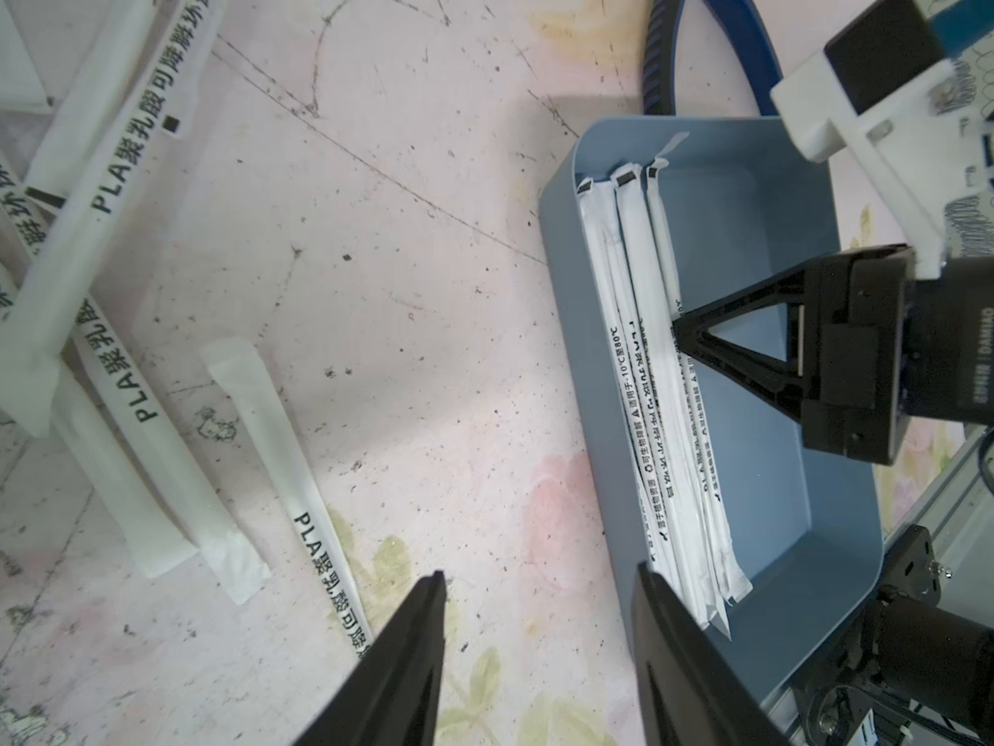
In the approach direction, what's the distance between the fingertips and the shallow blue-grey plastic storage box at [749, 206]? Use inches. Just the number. 8.8
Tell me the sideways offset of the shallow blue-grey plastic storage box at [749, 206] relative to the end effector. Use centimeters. right by 13.5
